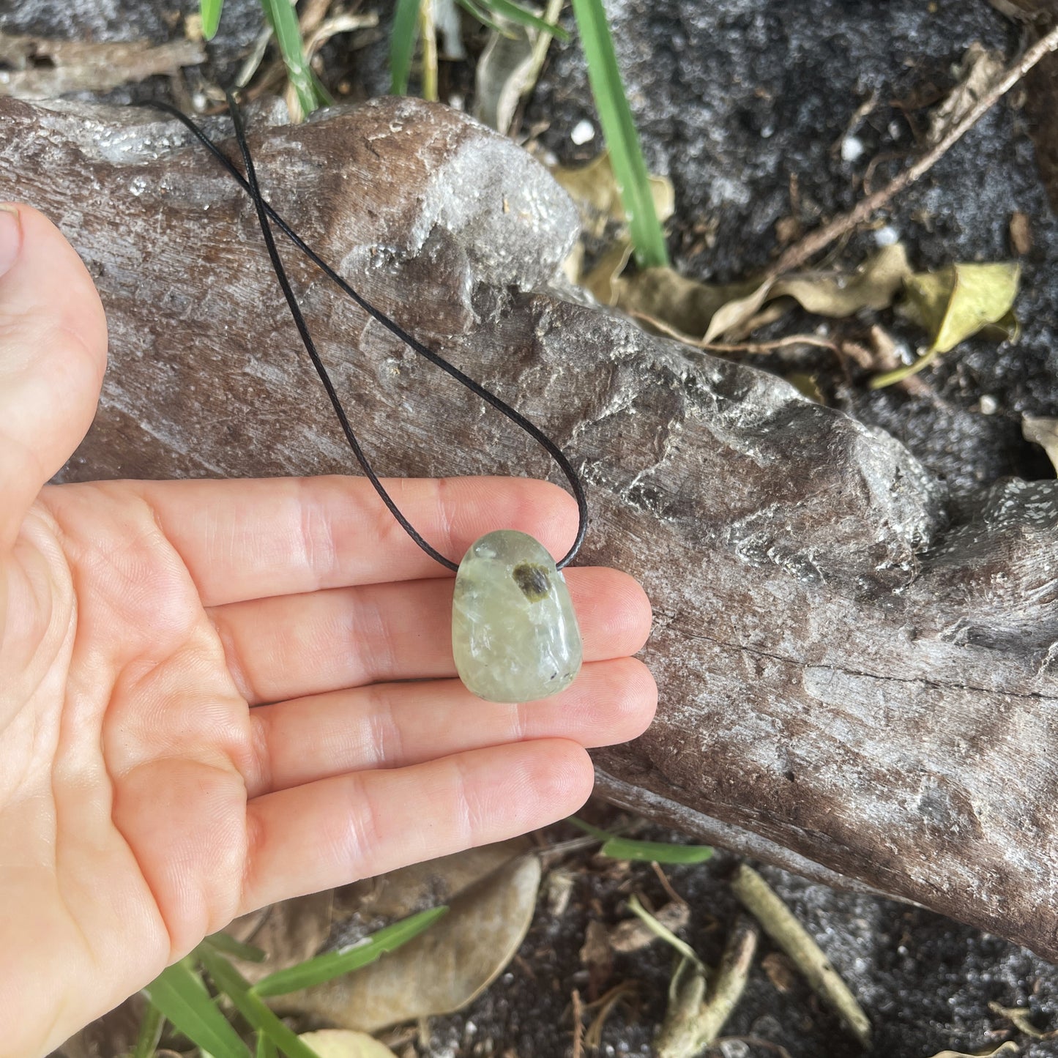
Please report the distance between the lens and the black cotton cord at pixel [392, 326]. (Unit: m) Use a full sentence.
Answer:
Seen from the camera, the black cotton cord at pixel [392, 326] lies at a depth of 0.269 meters.
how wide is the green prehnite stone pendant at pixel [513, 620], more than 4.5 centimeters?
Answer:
nope
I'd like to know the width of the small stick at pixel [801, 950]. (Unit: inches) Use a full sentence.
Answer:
The physical width of the small stick at pixel [801, 950] comes out to 0.2 inches.
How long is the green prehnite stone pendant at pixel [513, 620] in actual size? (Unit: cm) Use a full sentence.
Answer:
Judging from the image, the green prehnite stone pendant at pixel [513, 620] is about 3.0 centimeters long.
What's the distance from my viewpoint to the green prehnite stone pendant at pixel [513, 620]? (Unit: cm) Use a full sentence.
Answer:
The estimated depth of the green prehnite stone pendant at pixel [513, 620] from the camera is 25.0 centimeters.
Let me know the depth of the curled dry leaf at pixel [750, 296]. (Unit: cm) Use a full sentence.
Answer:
Relative to the camera, the curled dry leaf at pixel [750, 296] sits at a depth of 31.4 centimeters.
